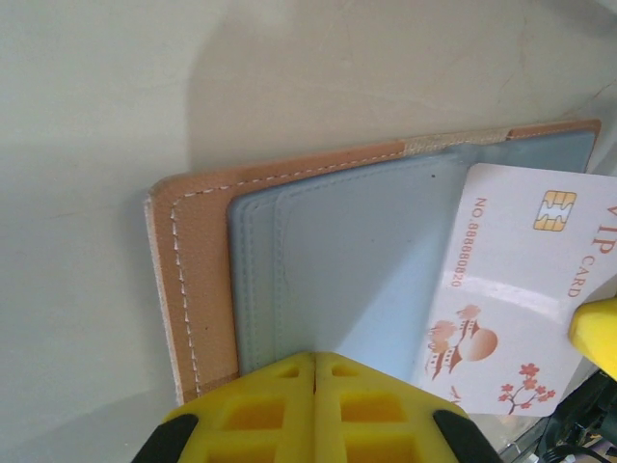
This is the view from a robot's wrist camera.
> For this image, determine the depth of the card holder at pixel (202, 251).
Roughly 0.07 metres
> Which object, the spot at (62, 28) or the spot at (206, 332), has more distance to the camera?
The spot at (206, 332)
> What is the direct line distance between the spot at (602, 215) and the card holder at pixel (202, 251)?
Roughly 0.11 metres
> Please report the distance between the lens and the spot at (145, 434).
Roughly 0.08 metres
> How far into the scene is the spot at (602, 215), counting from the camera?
Roughly 0.11 metres
